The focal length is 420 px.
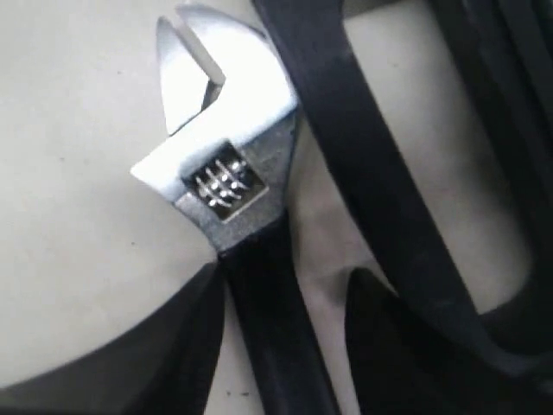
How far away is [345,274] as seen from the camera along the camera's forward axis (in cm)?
13.0

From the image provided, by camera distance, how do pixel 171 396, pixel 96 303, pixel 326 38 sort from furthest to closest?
pixel 96 303, pixel 326 38, pixel 171 396

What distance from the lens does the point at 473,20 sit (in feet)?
0.327

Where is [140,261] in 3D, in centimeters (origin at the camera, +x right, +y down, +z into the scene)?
(-4.1, 2.1, 12.9)

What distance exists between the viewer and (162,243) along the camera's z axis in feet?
0.419

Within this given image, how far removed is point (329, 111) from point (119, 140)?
0.063 metres

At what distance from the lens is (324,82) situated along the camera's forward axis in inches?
3.73

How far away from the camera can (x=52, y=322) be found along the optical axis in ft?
0.429

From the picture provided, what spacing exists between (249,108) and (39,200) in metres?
0.067

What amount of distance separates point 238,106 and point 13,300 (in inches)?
3.52

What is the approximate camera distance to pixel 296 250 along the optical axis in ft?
0.420

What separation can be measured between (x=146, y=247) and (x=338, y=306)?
61mm

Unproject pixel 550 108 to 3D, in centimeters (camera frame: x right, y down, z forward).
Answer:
(6.4, -1.9, 10.0)

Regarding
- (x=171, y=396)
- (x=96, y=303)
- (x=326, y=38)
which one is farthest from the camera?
(x=96, y=303)

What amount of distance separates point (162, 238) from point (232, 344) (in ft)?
0.128

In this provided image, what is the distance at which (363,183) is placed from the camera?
0.098m

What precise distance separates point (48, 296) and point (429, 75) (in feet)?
0.418

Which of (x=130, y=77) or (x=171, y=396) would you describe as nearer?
(x=171, y=396)

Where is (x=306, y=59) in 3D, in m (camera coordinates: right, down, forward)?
(0.007, -0.029, 0.094)

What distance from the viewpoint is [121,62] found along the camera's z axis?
11.9cm

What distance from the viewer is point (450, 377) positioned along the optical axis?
0.218 feet

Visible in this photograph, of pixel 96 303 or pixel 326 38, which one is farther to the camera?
pixel 96 303
